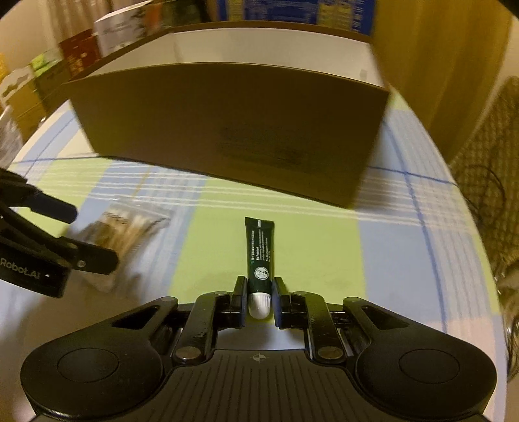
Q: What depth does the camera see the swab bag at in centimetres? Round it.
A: About 18 cm.
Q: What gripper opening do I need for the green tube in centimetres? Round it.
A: Somewhere near 2 cm.
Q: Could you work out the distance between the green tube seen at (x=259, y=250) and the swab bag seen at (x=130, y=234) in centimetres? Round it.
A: I'd say 11 cm.
